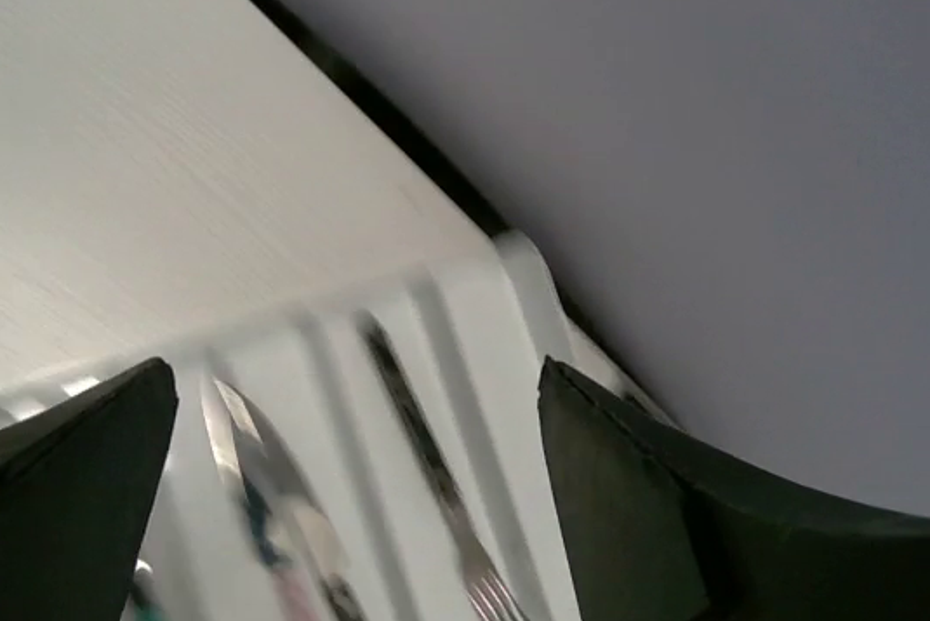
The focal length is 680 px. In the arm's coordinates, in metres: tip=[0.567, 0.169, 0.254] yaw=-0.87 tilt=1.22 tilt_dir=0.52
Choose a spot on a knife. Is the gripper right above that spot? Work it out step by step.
Knife: pixel (263, 451)
Spot straight below the gripper: (163, 449)
Error right in the picture ≈ 0.053 m
Error up in the picture ≈ 0.001 m
Picture right, in the arm's axes = (cos(yaw), sin(yaw)) = (cos(-0.87), sin(-0.87)) = (0.645, -0.764)
Picture up, in the arm's axes = (-sin(yaw), cos(yaw)) = (0.764, 0.645)
Move = error right · picture right + error up · picture up = 0.053 · (0.645, -0.764) + 0.001 · (0.764, 0.645) = (0.035, -0.040) m
Target = tip + move = (0.567, 0.169) + (0.035, -0.040) = (0.602, 0.129) m
Length of the move = √(0.035² + (-0.040)²) = 0.053 m
Lined up (within 0.02 m)? 0.053 ≥ 0.02, so no
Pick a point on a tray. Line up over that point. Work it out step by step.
Tray: pixel (475, 326)
Spot straight below the gripper: (163, 449)
Error right in the picture ≈ 0.193 m
Error up in the picture ≈ 0.089 m
Picture right, in the arm's axes = (cos(yaw), sin(yaw)) = (cos(-0.87), sin(-0.87)) = (0.645, -0.764)
Picture up, in the arm's axes = (-sin(yaw), cos(yaw)) = (0.764, 0.645)
Move = error right · picture right + error up · picture up = 0.193 · (0.645, -0.764) + 0.089 · (0.764, 0.645) = (0.192, -0.090) m
Target = tip + move = (0.567, 0.169) + (0.192, -0.090) = (0.759, 0.079) m
Length of the move = √(0.192² + (-0.090)²) = 0.212 m
Lined up before the move (within 0.02 m)? 0.212 ≥ 0.02, so no
